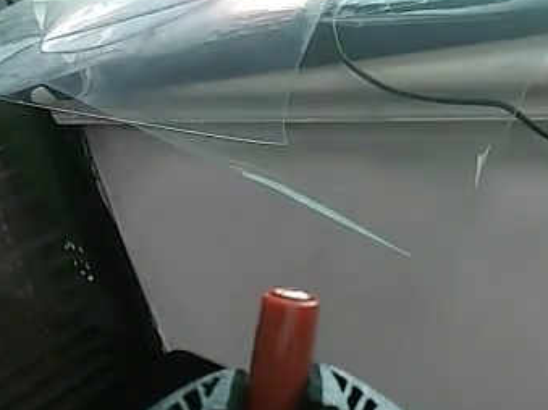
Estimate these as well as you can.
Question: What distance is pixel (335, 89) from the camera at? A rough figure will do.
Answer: 0.41 m.

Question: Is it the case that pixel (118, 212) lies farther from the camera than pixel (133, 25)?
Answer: Yes.

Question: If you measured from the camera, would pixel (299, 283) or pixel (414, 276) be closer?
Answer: Pixel (414, 276).

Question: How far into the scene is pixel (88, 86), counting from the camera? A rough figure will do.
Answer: 0.48 m.

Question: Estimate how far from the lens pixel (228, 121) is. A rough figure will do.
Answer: 0.46 m.

